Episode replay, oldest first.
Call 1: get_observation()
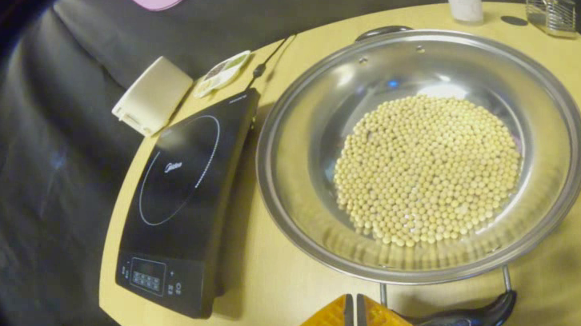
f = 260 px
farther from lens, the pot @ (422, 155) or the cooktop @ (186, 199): the cooktop
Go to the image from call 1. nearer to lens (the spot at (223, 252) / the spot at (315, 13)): the spot at (223, 252)
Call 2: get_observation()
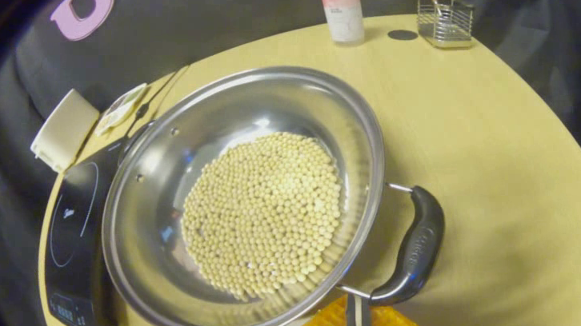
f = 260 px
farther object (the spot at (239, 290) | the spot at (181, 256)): the spot at (181, 256)
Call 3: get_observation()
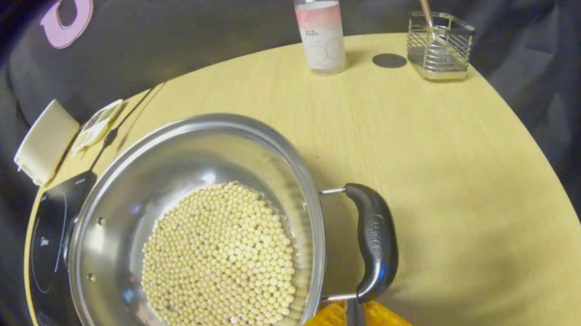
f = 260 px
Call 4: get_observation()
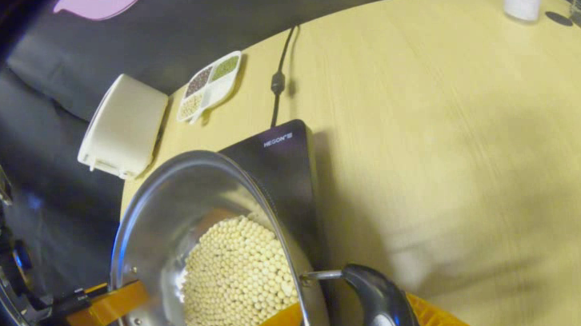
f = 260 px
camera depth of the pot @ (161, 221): 253mm
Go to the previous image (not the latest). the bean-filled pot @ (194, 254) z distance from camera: 238mm
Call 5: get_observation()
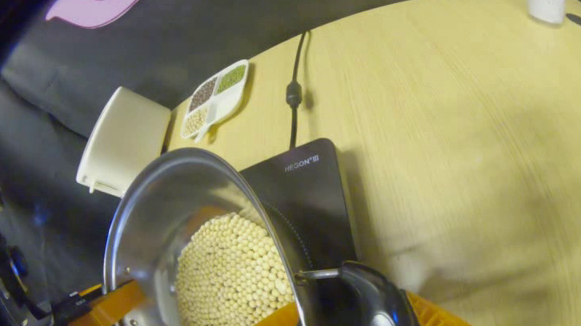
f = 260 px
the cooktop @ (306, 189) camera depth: 215mm
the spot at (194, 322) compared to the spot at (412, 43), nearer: the spot at (194, 322)
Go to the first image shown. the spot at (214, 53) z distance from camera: 690mm
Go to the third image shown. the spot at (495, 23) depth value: 397mm
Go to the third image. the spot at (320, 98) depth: 356mm
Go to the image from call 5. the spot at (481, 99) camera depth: 213mm
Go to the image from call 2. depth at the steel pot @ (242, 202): 266mm
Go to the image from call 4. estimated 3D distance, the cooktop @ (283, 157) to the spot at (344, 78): 173mm
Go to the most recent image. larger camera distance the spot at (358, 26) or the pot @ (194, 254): the spot at (358, 26)
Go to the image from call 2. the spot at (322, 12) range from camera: 511mm
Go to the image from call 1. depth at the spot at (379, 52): 260mm
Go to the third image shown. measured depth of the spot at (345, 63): 395mm
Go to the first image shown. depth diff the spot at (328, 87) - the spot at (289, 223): 93mm
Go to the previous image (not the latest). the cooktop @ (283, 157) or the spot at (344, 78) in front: the cooktop @ (283, 157)
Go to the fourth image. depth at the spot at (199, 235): 259mm
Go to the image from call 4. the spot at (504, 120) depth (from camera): 206mm
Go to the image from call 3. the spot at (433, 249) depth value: 183mm
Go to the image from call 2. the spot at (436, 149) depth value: 239mm
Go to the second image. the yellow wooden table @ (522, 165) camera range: 191mm
